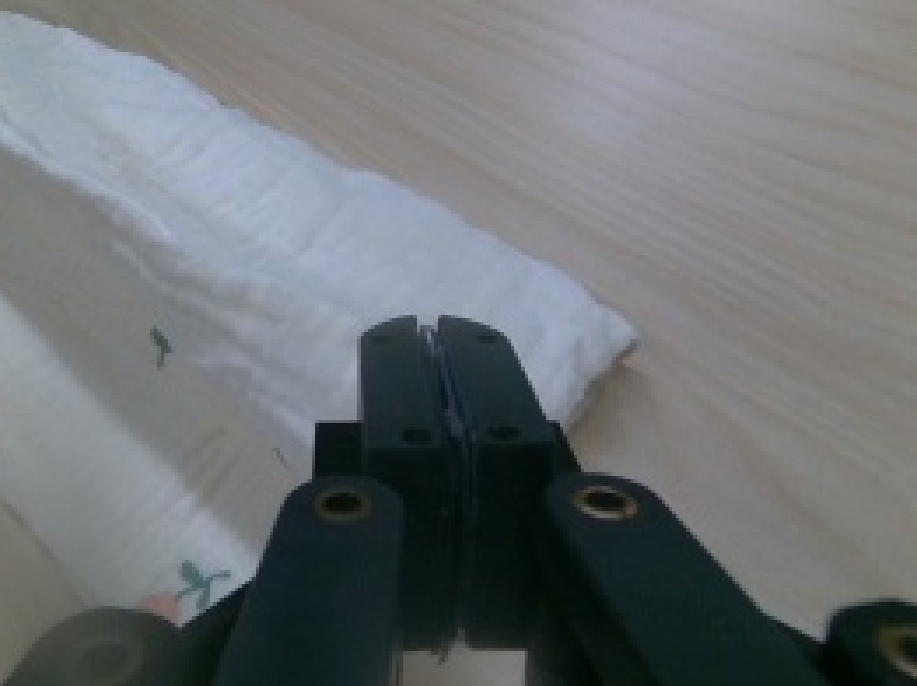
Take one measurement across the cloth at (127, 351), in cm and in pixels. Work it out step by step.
True size: about 13.2 cm
Opposite edges: (39, 532), (244, 115)
Size in pixels = sqrt((244 - 39)^2 + (532 - 115)^2) = 465 px
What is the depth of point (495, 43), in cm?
30.2
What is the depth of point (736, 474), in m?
0.18
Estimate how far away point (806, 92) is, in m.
0.25
